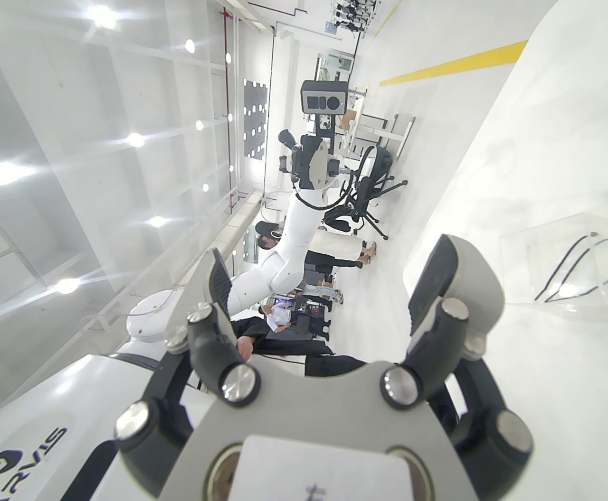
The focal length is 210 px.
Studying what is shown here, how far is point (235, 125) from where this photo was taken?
21.005 ft

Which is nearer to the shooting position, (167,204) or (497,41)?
(497,41)

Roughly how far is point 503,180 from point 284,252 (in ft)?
1.51

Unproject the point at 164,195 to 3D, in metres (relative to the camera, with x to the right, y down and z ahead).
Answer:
(-3.467, -0.848, 4.635)

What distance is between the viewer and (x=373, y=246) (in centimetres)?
264.7

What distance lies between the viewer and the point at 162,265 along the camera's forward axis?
4765 millimetres

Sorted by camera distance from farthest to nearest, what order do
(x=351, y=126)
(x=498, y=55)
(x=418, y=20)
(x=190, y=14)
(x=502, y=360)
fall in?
(x=190, y=14), (x=418, y=20), (x=351, y=126), (x=498, y=55), (x=502, y=360)

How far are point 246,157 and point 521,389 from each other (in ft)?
24.15

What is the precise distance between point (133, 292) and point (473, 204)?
5732 millimetres

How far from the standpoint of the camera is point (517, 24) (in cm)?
124.3

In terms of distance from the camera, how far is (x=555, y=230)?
26.0cm

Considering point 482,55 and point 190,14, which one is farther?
point 190,14

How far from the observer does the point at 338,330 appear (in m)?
3.40

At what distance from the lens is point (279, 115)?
641.0 centimetres

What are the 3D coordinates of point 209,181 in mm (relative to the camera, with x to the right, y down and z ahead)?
(-3136, -1458, 5862)

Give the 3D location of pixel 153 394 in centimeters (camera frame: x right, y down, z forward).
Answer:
(-5.3, 5.0, 6.6)

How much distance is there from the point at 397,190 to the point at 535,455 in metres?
2.39

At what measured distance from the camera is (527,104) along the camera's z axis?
1.104 feet

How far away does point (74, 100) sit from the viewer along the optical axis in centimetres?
306.3

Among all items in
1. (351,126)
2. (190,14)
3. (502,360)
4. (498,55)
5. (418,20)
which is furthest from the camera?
(190,14)

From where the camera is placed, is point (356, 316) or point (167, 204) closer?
point (356, 316)

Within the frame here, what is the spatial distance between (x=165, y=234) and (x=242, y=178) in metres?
2.81

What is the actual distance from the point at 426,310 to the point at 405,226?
6.861ft
